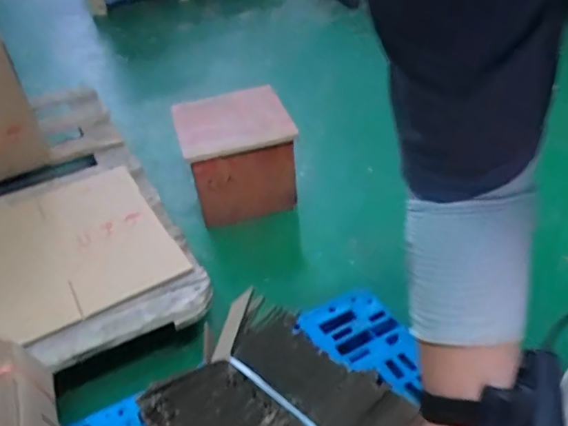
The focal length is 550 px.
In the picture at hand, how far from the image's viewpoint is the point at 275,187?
4.332 feet

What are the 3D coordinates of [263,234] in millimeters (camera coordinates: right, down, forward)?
(-49, 50, 1313)

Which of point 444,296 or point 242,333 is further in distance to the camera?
point 242,333

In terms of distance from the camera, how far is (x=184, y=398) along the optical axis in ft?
2.135

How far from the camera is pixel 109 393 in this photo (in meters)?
1.018

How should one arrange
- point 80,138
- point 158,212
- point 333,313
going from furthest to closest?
point 80,138 > point 158,212 > point 333,313

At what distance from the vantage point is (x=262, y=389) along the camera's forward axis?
0.657 meters

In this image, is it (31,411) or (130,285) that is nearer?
(31,411)

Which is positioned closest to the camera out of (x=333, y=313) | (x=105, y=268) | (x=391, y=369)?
(x=391, y=369)

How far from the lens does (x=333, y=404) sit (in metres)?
0.634

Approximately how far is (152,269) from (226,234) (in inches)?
7.66

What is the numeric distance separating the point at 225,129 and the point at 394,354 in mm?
685

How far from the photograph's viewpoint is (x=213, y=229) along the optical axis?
130.2 cm

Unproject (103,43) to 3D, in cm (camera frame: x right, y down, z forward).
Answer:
(-86.7, -81.1, 263.5)

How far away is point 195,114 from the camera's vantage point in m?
1.364

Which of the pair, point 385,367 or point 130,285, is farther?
point 130,285

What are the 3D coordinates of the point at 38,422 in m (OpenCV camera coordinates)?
(-0.314, 0.268, 0.702)

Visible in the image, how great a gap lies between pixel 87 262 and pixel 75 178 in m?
0.291

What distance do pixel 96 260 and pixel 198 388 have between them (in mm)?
548

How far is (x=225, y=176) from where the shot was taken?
1.278 m

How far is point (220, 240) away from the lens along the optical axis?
128.6 centimetres

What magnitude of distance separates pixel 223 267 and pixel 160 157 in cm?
39.8

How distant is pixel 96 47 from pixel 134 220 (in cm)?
160.6
